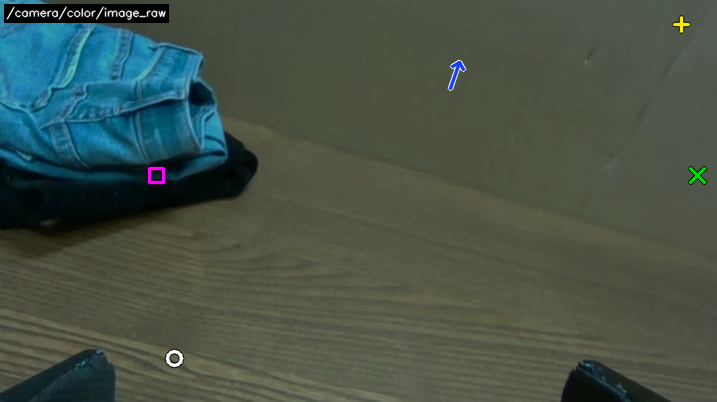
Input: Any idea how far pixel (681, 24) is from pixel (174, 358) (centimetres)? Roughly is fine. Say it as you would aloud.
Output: Sixty-three centimetres.
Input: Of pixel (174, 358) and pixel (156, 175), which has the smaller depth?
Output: Pixel (174, 358).
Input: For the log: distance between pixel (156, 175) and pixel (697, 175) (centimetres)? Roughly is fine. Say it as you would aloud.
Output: Sixty-seven centimetres.
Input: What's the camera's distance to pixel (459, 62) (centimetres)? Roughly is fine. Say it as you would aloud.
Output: Fifty-seven centimetres.
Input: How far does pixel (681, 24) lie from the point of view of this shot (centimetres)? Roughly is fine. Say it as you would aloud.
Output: Fifty-six centimetres.
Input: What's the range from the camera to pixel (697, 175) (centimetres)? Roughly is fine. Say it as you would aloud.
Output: Sixty-five centimetres.
